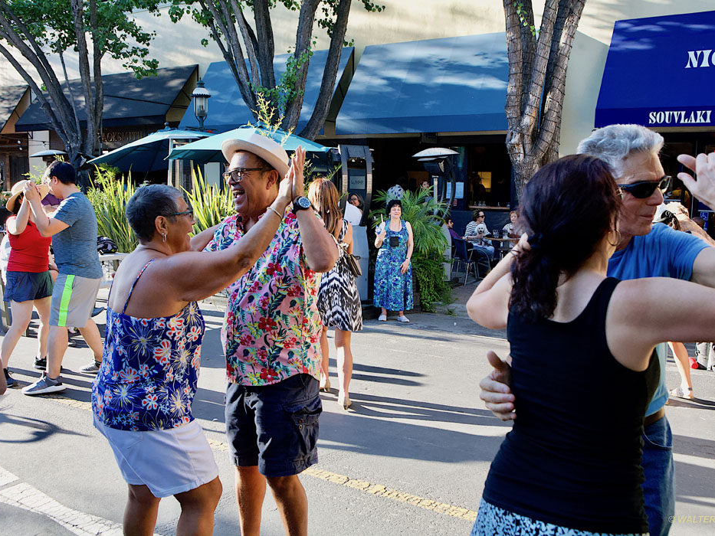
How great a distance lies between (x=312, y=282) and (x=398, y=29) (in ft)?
48.8

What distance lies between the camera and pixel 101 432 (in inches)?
105

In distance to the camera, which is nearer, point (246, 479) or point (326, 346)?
point (246, 479)

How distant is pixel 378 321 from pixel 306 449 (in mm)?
6700

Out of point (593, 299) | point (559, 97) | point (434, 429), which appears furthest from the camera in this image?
point (559, 97)

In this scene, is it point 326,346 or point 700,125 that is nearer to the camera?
point 326,346

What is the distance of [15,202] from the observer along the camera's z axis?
6.35 meters

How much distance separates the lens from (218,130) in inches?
698

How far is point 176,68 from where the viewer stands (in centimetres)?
1984

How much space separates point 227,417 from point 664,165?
12.3m

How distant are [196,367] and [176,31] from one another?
19.5m

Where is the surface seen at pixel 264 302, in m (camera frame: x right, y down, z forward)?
(-0.40, 0.15, 2.81)

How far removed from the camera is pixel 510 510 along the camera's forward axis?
5.42ft

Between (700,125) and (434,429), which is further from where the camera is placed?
(700,125)

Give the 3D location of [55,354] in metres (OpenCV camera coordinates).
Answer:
(-2.70, 0.78, 5.77)

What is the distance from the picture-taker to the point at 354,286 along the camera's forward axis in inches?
237

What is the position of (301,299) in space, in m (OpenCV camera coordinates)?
(-0.25, 0.14, 2.85)

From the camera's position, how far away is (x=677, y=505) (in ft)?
12.3

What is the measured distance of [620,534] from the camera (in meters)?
1.55

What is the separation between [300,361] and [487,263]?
1120 cm

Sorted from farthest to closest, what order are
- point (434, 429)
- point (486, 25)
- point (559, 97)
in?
point (486, 25), point (559, 97), point (434, 429)

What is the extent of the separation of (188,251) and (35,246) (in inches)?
161

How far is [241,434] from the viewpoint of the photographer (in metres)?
2.86
